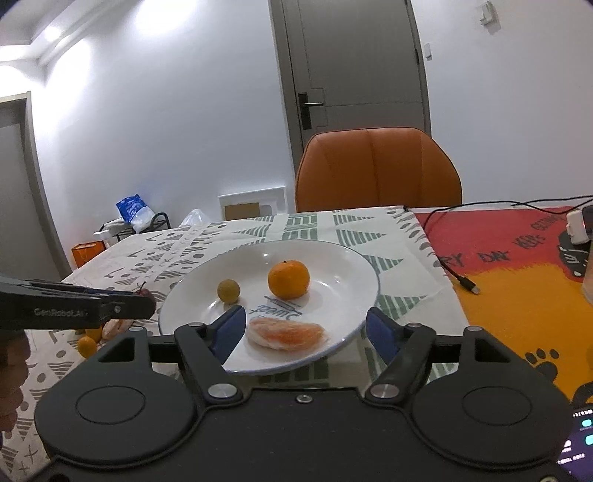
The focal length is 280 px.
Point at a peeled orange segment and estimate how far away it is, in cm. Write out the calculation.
Position in the image: (274, 333)
Edge pixels: (282, 350), (286, 320)
Apparent size = sqrt((286 - 282)^2 + (350 - 320)^2) = 30 px
Real size: about 2.4 cm
Distance = focal length * real size / apparent size = 280 * 2.4 / 30 = 22.4 cm
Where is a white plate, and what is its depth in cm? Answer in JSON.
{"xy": [338, 300], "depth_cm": 26.2}
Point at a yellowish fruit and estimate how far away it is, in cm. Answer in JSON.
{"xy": [87, 347], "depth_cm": 21.3}
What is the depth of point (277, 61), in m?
1.431
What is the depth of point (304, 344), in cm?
20.5
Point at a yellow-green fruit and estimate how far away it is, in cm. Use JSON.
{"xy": [229, 290], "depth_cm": 28.2}
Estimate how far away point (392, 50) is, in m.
1.335
